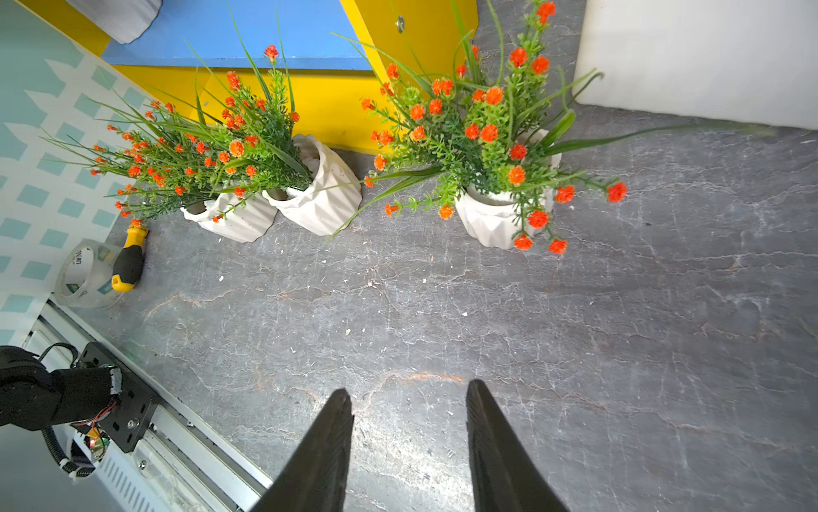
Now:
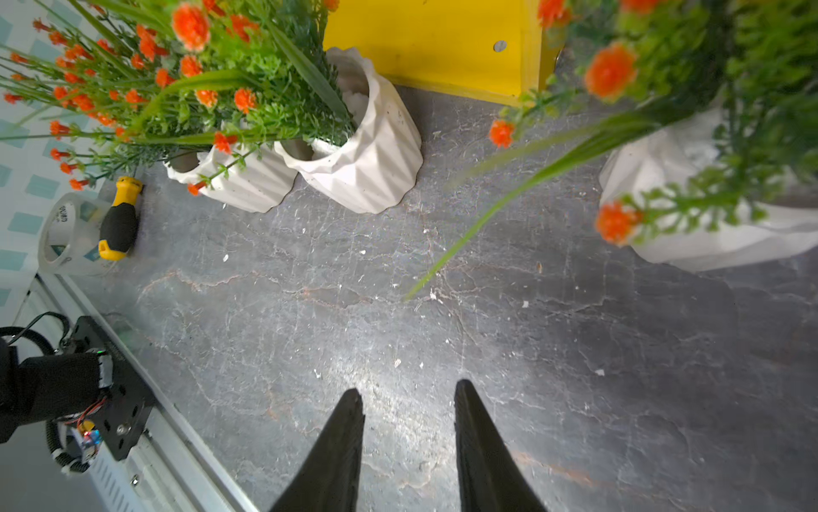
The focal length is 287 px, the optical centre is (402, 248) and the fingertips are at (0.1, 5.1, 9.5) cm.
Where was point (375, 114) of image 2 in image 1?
[323, 172]
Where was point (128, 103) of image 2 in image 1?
[183, 173]
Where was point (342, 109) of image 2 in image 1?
[302, 170]
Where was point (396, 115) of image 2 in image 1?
[338, 171]
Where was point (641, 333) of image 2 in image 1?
[484, 288]
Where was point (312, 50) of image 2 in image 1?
[284, 143]
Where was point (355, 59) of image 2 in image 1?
[311, 140]
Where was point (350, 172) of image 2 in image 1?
[311, 207]
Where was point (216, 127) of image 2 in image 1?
[229, 184]
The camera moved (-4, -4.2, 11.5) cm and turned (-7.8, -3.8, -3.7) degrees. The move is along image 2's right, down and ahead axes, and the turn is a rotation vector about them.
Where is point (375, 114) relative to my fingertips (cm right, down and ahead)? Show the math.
In image 1: (323, 172)
Lens distortion: small
Without the rotation = (323, 172) rotated by (7.8, 3.8, 3.7) degrees = (346, 125)
Disparity in x = 346 - 375 = -29 px
Pixels from centre = 346 - 402 = -56 px
Depth = (focal length · move right - pixels from centre · move ahead) / disparity = (287 · (-4) - (-56) · 11.5) / (-29) = (-1148 - (-644)) / (-29) = -504 / (-29) = 17.4 cm
Right of the camera ≈ -1.6 cm
Down from the camera ≈ -7.5 cm
Offset = (right, down, depth) - fingertips = (-1.6, -7.5, 17.4) - (0.1, 5.1, 9.5) = (-1.7, -12.6, 7.9) cm
If I closed now, would that point be between the fingertips? no
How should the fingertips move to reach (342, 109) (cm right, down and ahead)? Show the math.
In image 1: (302, 170)
Lens distortion: small, but non-square pixels can throw off triangulation
Depth by eye ≈ 15.8 cm
Right of the camera ≈ -3.3 cm
Down from the camera ≈ -7.1 cm
Offset = (right, down, depth) - fingertips = (-3.3, -7.1, 15.8) - (0.1, 5.1, 9.5) = (-3.4, -12.2, 6.3) cm
If I closed now, would that point be between the fingertips? no
